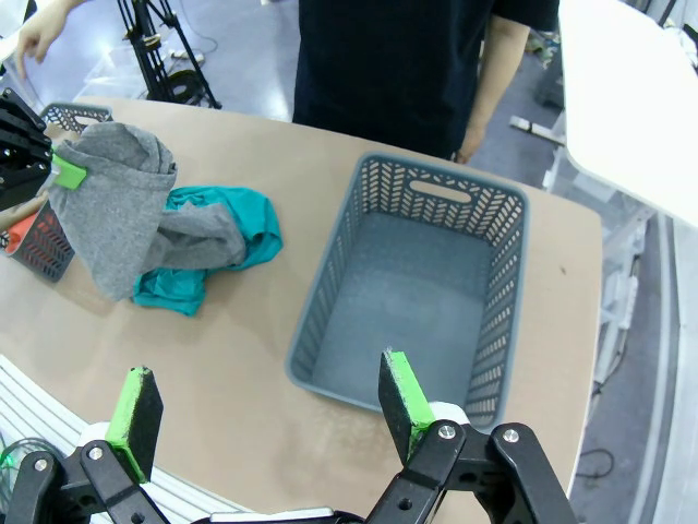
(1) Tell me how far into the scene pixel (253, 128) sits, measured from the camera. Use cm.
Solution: 66.5cm, roughly.
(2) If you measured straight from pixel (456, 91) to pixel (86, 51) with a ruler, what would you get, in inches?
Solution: 122.3in or so.
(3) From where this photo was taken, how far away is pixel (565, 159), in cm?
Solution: Pixel (565, 159) sits about 161.7cm away.
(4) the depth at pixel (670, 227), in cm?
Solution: Approximately 155.2cm.
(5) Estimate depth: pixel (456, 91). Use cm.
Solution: It's 61.2cm away.
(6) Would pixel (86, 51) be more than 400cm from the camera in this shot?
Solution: no
